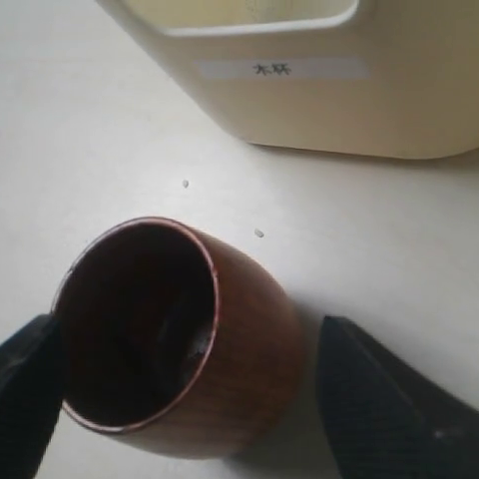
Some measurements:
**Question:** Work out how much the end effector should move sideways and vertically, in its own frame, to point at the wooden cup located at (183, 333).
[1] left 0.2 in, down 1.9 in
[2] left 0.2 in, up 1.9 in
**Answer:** 1

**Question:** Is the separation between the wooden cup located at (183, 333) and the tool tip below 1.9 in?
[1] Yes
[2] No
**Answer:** 2

